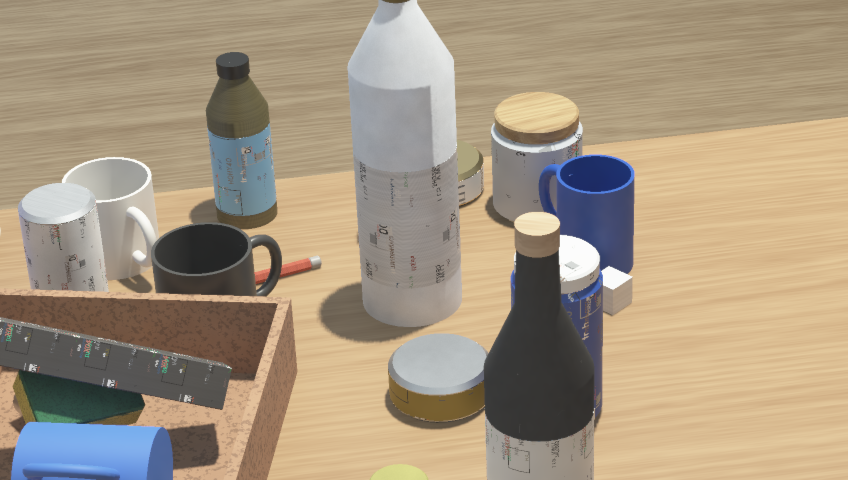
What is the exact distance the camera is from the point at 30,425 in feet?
5.189

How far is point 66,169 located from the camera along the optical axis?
3.575 meters

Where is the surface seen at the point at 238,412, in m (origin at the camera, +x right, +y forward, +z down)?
(-0.152, 1.723, 0.141)

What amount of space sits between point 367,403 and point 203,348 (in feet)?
0.484

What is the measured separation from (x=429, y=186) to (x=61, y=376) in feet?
1.144

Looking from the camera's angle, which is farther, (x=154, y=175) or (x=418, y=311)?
(x=154, y=175)

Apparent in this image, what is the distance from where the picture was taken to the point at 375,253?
179.7cm

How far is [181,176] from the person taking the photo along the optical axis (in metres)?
3.539

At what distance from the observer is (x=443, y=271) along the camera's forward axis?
1.806 meters

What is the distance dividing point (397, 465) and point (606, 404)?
0.252 metres

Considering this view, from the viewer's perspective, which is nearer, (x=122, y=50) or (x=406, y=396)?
(x=406, y=396)

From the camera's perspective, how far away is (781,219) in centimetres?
195.0

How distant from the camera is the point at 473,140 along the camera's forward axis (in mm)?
3605

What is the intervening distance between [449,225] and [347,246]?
0.580 ft

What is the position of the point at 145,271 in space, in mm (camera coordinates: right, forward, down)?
(-254, 1917, 29)

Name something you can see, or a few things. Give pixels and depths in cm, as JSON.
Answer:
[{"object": "mug", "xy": [595, 205], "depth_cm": 182.7}]

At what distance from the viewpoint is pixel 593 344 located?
1.653 m

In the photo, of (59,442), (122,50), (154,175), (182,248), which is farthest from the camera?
(122,50)
